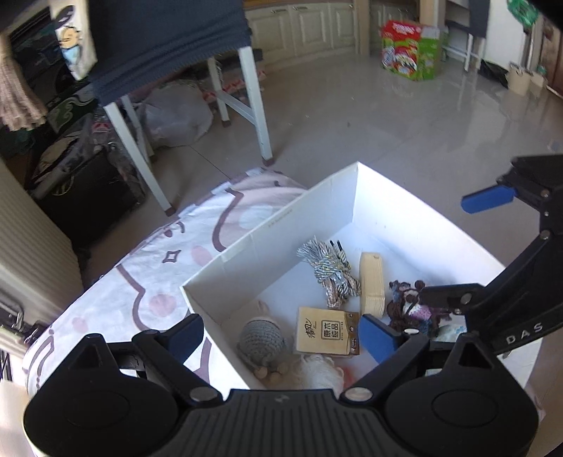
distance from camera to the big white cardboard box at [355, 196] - 36 cm
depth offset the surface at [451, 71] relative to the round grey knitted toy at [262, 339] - 101 cm
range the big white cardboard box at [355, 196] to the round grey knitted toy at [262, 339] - 23 cm
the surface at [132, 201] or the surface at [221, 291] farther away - The surface at [132, 201]
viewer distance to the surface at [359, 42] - 136 cm
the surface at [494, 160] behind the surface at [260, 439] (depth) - 65 cm
